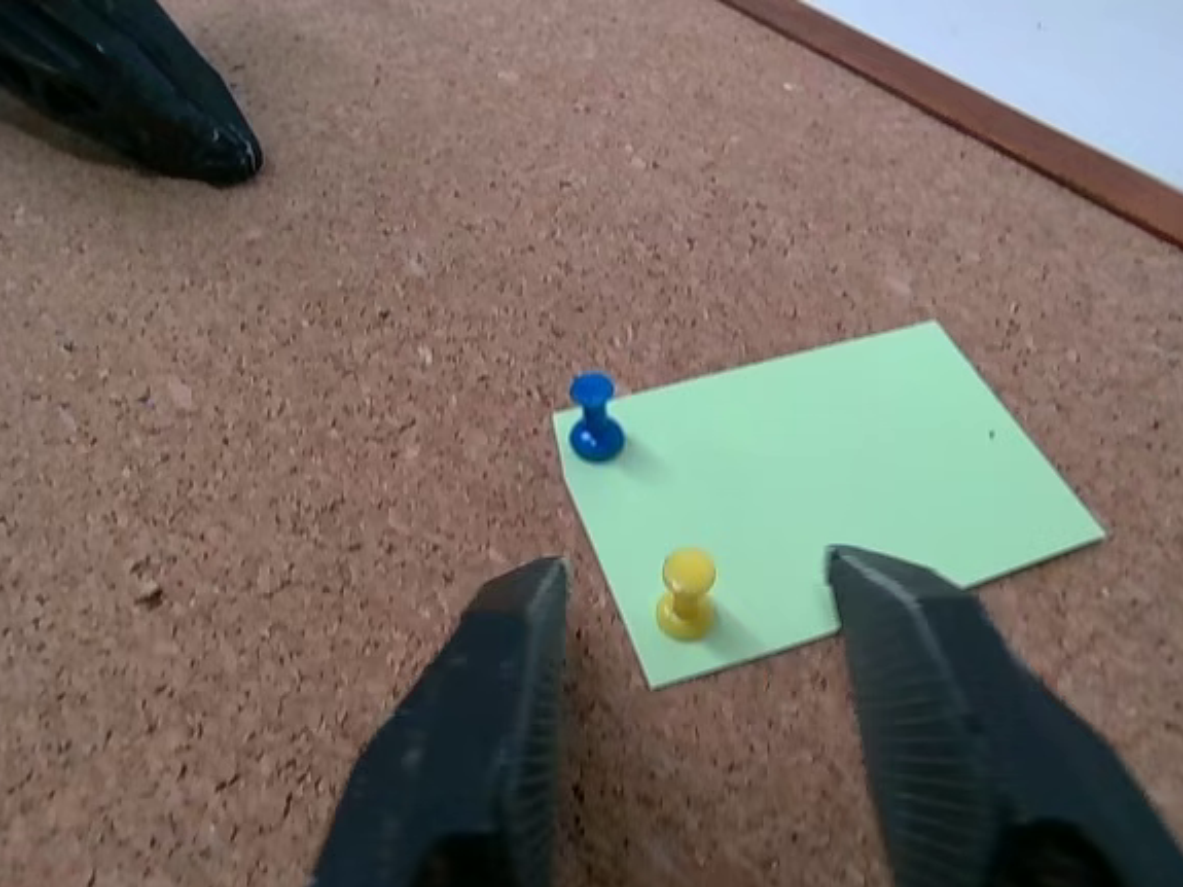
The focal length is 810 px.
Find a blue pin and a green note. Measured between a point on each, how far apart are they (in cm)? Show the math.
Blue pin: pixel (593, 418), depth ≈ 12.5 cm
Green note: pixel (826, 488), depth ≈ 12.9 cm
Gap across the image ≈ 3.9 cm
Depth gap = 12.9 - 12.5 = 0.4 cm
Distance = √(gap across the image² + depth gap²) = √(3.9² + 0.4²) = 3.9 cm
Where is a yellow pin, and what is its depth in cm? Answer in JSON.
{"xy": [686, 589], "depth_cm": 10.3}
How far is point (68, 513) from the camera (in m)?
0.12
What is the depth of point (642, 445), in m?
0.13
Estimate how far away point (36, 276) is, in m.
0.15
